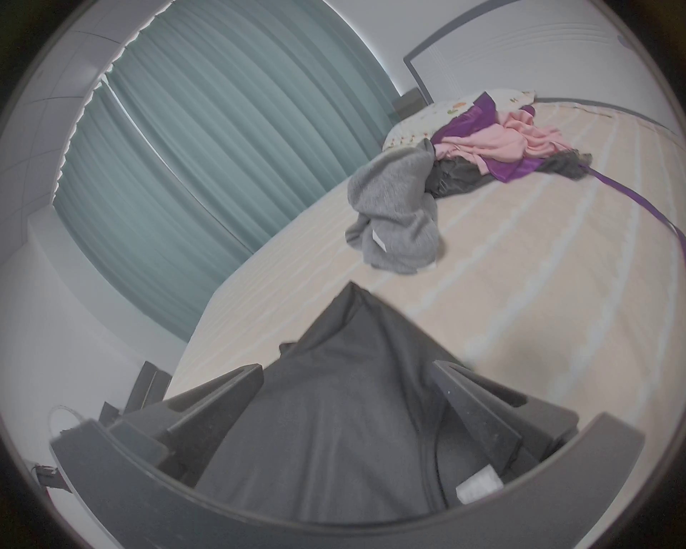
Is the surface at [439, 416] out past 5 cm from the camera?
yep
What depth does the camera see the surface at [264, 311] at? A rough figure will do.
43 cm
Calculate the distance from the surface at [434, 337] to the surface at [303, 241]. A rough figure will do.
54 cm
